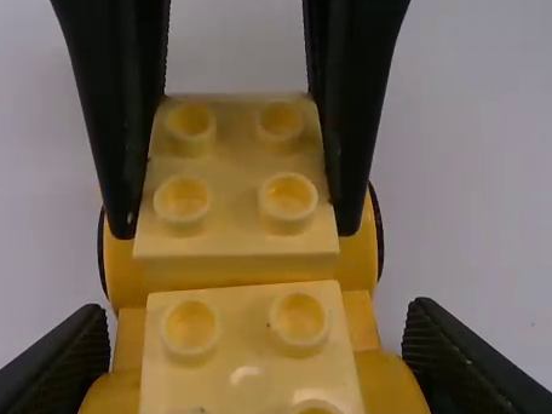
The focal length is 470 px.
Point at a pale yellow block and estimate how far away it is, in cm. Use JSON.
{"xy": [223, 373], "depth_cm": 6.6}
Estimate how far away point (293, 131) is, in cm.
8.8
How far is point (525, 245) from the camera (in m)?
0.12
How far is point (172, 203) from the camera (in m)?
0.08
